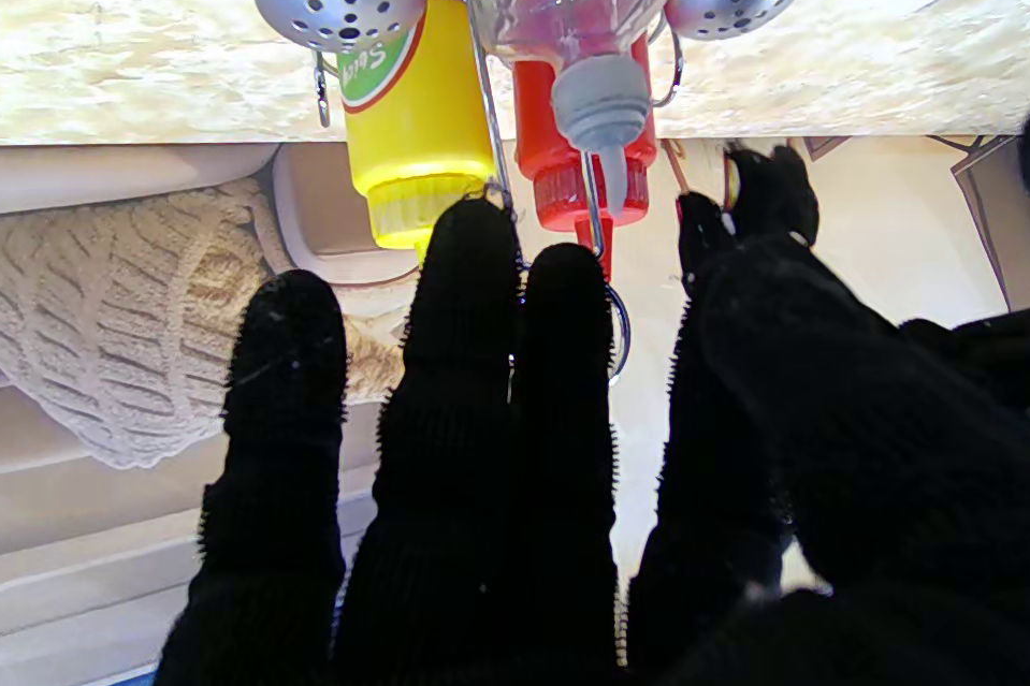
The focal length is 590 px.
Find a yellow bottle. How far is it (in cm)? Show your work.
Location: (422, 161)
Endpoints: (347, 142), (484, 117)
Size in pixels = sqrt((484 - 347)**2 + (142 - 117)**2) = 139 px
Physical size ~ 4.2 cm
Distance = focal length * physical size / size in pixels = 590 * 4.2 / 139 = 17.8 cm
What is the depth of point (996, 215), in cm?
76.6
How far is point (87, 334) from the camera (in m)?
0.336
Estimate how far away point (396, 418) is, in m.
0.089
